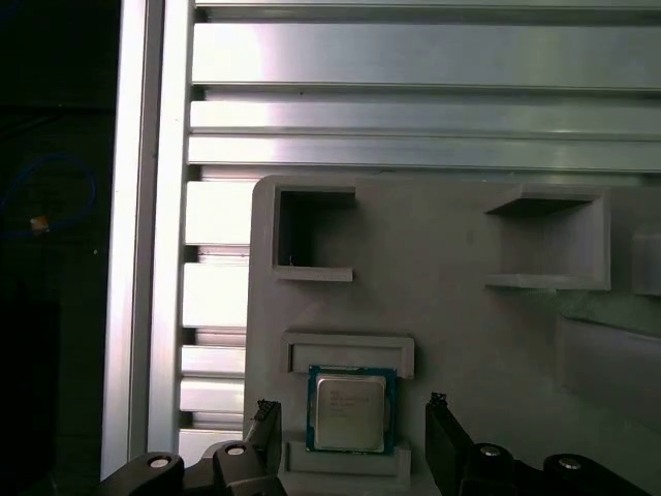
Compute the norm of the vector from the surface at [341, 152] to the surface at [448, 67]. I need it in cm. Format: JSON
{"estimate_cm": 6.7}

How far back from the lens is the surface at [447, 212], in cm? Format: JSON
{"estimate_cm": 18.9}

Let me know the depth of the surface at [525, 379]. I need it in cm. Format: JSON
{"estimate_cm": 18.5}

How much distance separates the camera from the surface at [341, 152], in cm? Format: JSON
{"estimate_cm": 19.9}

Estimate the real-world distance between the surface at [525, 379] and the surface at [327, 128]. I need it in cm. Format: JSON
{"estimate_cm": 15.0}

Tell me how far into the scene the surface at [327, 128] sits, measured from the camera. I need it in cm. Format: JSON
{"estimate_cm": 20.0}

